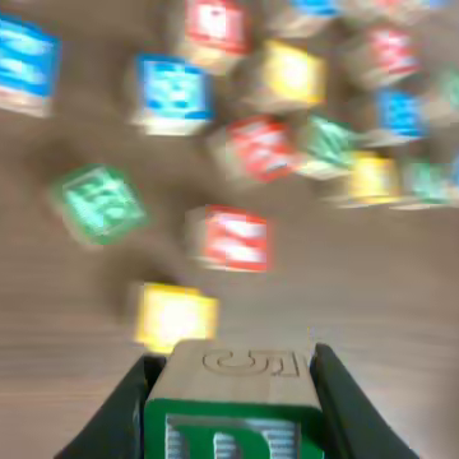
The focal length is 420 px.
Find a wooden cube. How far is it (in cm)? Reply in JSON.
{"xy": [227, 231], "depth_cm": 22.7}
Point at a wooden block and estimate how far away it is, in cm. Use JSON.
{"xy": [232, 403], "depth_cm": 7.0}
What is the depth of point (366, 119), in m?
0.292
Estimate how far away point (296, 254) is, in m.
0.268
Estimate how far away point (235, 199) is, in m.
0.254
